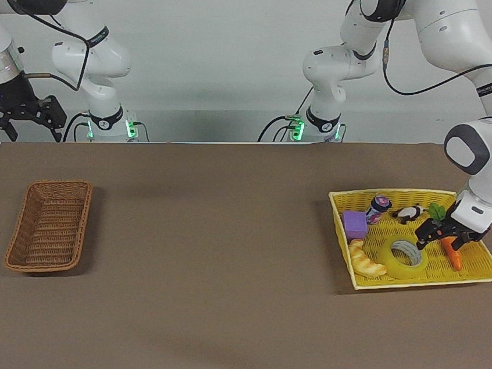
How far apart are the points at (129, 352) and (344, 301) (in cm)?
54.8
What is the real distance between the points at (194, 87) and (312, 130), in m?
0.72
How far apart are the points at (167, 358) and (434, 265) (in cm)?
74.7
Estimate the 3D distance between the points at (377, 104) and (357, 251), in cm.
127.0
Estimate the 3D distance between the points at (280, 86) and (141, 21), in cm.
73.1
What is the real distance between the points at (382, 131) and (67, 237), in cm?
182.7
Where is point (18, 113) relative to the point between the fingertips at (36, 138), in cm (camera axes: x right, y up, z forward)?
0.1, 3.1, -7.5
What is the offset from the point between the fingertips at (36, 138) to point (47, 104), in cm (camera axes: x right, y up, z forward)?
6.3, 4.2, -9.2
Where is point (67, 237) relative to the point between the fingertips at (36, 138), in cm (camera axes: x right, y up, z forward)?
-4.1, -22.6, 26.3
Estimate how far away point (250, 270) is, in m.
0.96
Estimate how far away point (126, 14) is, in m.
1.50
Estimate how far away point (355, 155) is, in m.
1.21
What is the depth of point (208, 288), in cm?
93.0
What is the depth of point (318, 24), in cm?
154.8
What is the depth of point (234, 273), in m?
0.96
